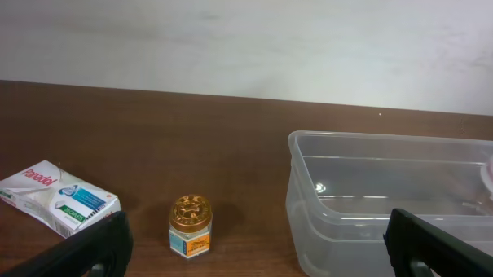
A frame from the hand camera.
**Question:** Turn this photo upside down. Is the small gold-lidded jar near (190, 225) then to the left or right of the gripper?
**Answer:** Right

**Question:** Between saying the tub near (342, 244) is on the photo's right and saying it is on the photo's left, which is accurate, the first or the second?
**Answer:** The first

